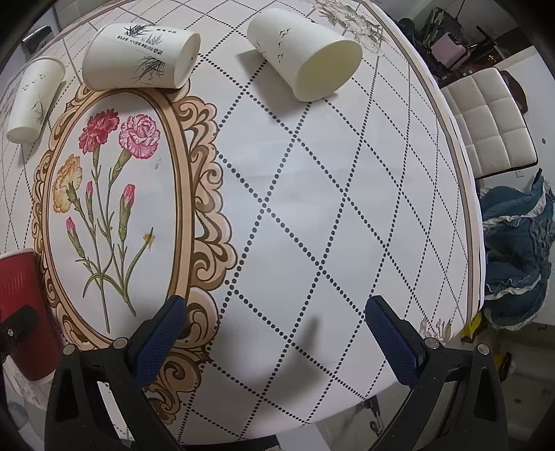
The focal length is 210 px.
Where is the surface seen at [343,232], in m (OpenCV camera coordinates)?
(0.055, -0.003, 0.168)

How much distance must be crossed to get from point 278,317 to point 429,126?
0.973 feet

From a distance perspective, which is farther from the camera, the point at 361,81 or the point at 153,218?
the point at 361,81

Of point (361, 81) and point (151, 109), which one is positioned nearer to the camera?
point (151, 109)

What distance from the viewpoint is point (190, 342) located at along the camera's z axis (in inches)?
5.51

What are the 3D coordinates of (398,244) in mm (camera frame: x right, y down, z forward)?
(117, 8, 180)

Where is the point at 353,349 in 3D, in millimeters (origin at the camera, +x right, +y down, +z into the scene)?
(72, 105, 168)

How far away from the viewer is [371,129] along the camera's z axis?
0.590 feet

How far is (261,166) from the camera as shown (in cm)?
15.6

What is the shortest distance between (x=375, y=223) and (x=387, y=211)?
0.79 inches

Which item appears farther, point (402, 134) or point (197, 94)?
point (402, 134)

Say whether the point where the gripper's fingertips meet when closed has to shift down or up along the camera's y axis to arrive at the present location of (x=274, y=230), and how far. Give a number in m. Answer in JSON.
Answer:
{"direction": "up", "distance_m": 0.040}

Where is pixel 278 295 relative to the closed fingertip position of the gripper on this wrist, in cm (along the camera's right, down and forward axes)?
(0.1, 0.8, 2.6)

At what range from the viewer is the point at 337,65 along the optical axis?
0.126m

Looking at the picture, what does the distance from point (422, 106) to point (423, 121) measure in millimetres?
33

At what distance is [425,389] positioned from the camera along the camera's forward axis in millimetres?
40

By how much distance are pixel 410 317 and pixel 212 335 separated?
196 millimetres

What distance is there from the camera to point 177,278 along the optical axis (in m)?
0.141

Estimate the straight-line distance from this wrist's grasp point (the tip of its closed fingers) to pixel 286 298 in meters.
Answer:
0.030

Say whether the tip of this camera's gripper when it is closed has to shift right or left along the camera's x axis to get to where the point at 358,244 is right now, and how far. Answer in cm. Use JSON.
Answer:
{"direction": "right", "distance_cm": 6.8}

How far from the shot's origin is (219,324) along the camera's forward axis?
0.477 ft

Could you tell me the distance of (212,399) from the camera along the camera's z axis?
14.0cm

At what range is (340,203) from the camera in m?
0.168

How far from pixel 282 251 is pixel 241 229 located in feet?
0.111

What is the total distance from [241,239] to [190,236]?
3.7 centimetres
